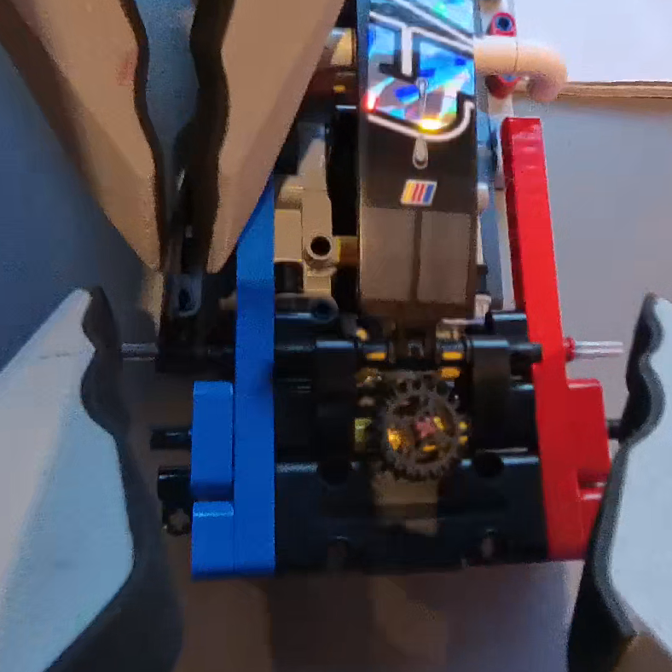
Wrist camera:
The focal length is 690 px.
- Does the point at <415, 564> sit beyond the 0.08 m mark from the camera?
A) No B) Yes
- B
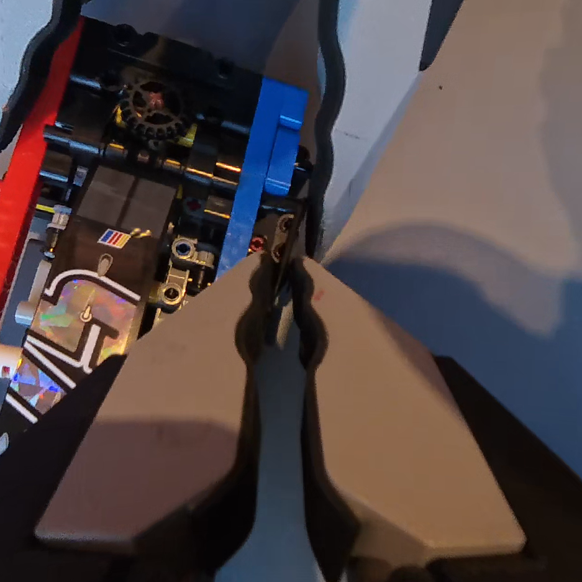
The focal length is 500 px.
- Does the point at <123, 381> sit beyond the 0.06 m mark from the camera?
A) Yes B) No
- A
